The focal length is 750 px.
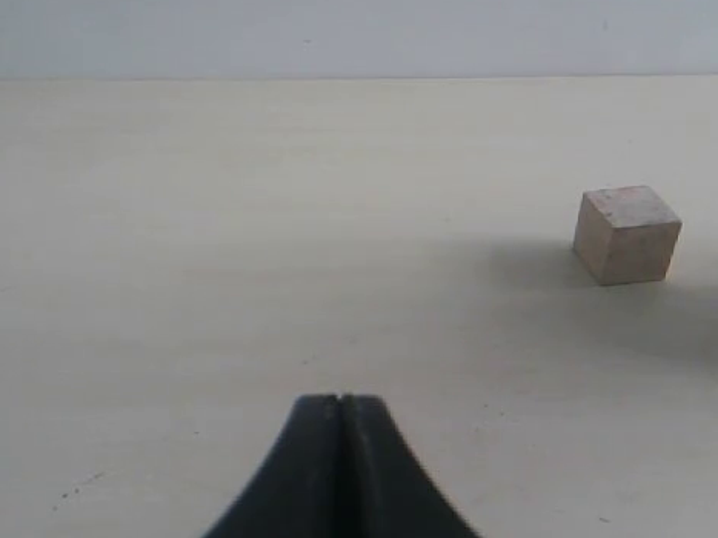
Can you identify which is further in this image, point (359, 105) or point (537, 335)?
point (359, 105)

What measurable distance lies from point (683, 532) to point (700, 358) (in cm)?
10.7

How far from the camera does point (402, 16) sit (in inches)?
24.90

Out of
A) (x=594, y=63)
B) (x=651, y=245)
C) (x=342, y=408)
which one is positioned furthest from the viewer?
(x=594, y=63)

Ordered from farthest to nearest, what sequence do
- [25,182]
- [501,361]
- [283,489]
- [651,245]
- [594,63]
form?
[594,63] → [25,182] → [651,245] → [501,361] → [283,489]

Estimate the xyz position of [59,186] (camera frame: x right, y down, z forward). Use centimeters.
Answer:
(-20.6, -5.7, 51.6)

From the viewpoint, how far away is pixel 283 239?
0.467m

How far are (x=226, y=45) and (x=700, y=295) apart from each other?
424 mm

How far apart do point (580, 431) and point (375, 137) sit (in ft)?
0.982

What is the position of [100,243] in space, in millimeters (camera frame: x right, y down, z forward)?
(-159, -16, 462)

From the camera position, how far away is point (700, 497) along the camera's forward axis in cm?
32.1

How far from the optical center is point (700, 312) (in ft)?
1.363

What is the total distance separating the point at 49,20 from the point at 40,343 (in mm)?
352

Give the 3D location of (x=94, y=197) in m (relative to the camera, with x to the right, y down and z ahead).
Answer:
(-0.178, -0.048, 0.505)

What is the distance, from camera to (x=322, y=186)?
0.518 metres

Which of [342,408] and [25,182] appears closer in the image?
[342,408]

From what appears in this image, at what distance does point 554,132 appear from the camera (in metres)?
0.584

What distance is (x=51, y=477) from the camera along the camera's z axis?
0.324m

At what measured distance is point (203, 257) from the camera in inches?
17.75

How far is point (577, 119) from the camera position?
0.601 m

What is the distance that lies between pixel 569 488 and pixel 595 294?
0.446ft

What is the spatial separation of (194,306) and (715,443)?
10.39 inches

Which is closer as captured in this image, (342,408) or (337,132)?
(342,408)
